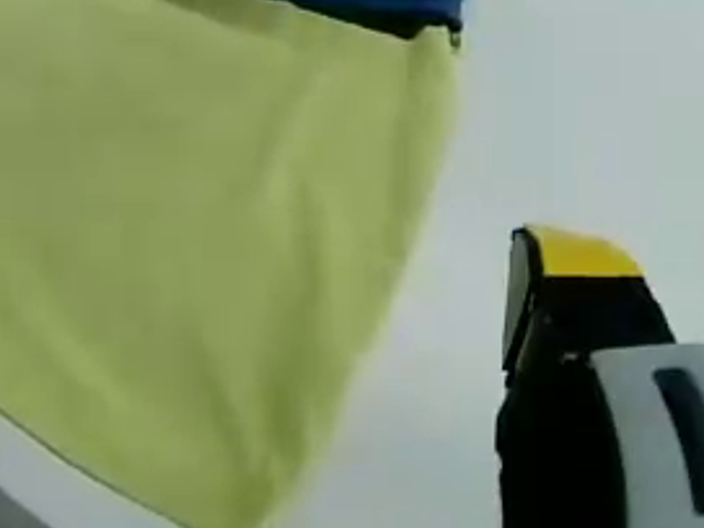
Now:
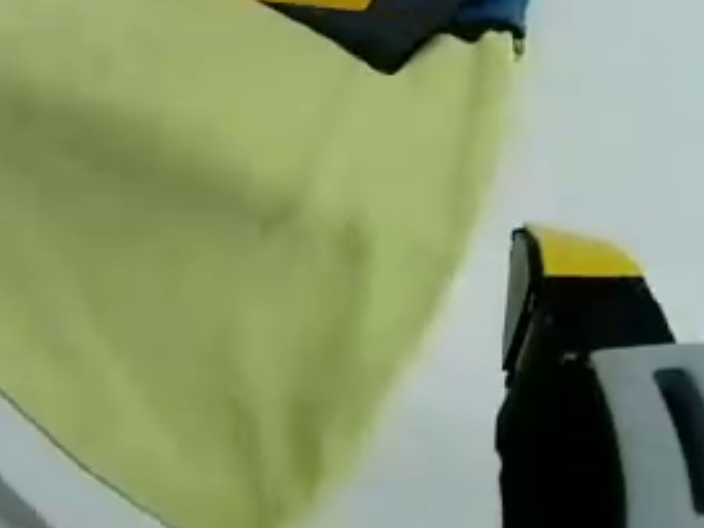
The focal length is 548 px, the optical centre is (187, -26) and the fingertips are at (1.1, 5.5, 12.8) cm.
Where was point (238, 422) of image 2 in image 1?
[216, 411]
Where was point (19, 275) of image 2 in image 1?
out of view
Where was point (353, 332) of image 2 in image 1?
[315, 319]
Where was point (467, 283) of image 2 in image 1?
[417, 270]
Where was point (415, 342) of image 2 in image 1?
[374, 328]
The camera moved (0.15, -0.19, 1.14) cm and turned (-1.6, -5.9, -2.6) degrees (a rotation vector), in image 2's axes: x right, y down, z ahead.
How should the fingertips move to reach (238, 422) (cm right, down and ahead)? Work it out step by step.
Same point in image 1: (216, 411)
Lens distortion: too large to triangulate
Depth by eye ≈ 12.8 cm
Right of the camera ≈ 1.6 cm
Down from the camera ≈ 14.0 cm
Offset = (right, down, depth) − fingertips = (1.6, 14.0, 12.8) − (1.1, 5.5, 12.8) = (0.5, 8.5, 0.0) cm
Would closing now pinch that exact spot? no
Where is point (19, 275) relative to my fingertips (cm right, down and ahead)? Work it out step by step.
Same point in image 1: out of view, so can't triangulate
Depth by eye ≈ 18.0 cm
Right of the camera ≈ -6.4 cm
Down from the camera ≈ 11.6 cm
Offset = (right, down, depth) − fingertips = (-6.4, 11.6, 18.0) − (1.1, 5.5, 12.8) = (-7.5, 6.1, 5.2) cm
Would closing now pinch that exact spot? no
